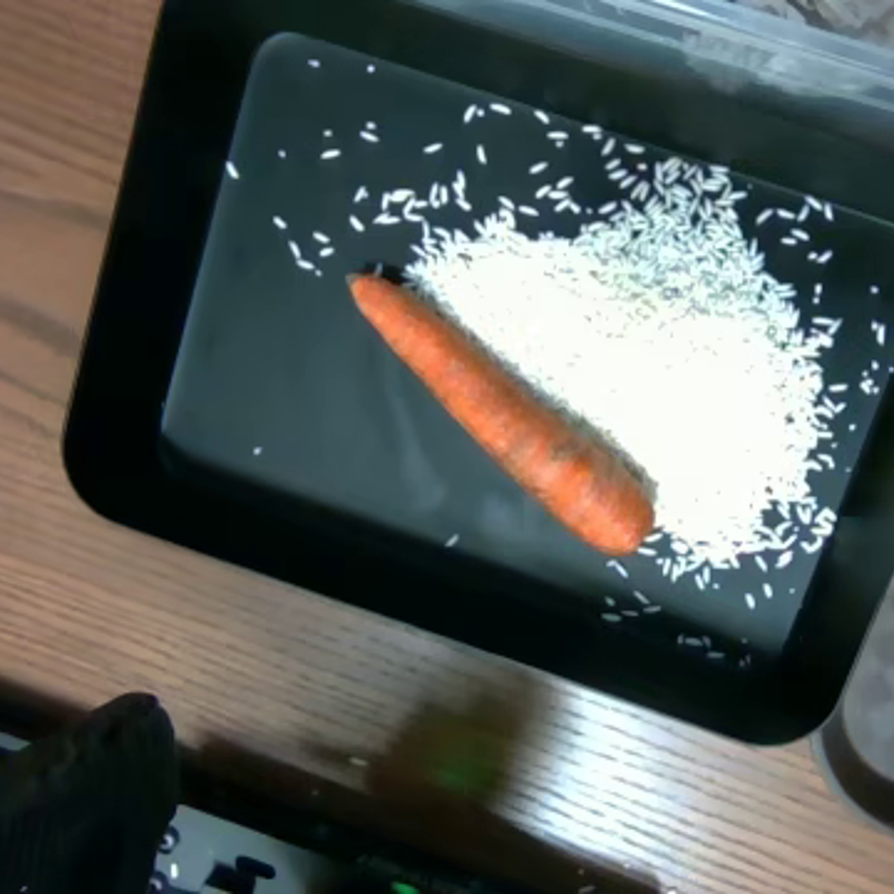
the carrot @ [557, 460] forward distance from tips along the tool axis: 16.6 cm
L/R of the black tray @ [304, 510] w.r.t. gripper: Left
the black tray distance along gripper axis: 19.2 cm
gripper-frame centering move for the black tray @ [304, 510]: Left: 9.2 cm; down: 8.2 cm
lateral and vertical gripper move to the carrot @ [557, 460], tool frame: Right: 0.3 cm; down: 4.8 cm
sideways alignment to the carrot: Right: 0.3 cm
